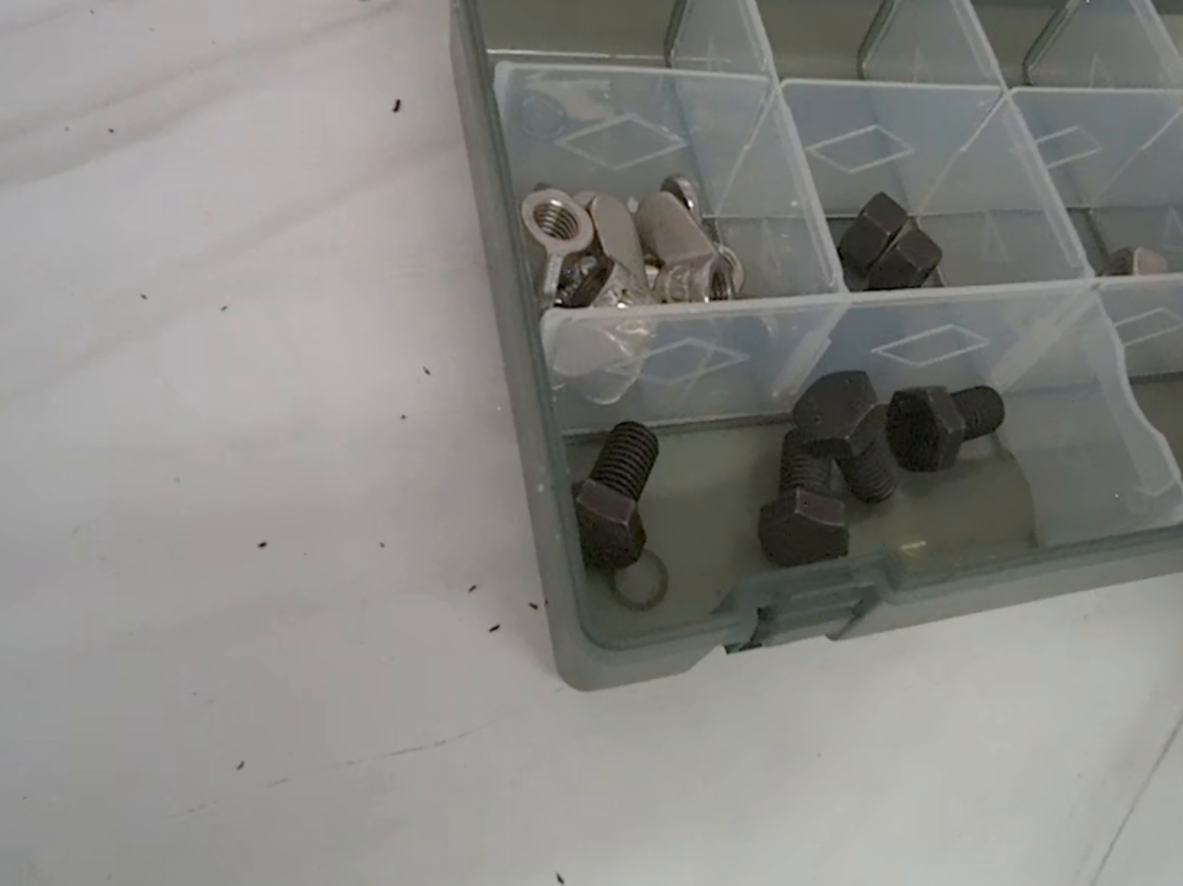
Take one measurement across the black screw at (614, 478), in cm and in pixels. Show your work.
Real size ≈ 3.6 cm
Edge pixels: (602, 569), (622, 421)
Size in pixels = √((622 - 602)² + (569 - 421)²) = 149 px
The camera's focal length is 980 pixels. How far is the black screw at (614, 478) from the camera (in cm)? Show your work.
Distance from the camera = focal length × real size / size in pixels = 980 × 3.6 / 149 = 23.7 cm
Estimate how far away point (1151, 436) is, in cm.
24.0
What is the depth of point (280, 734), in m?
0.21
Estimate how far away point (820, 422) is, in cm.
25.1
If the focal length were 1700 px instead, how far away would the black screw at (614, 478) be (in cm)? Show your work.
Distance from the camera = focal length × real size / size in pixels = 1700 × 3.6 / 149 = 41.1 cm
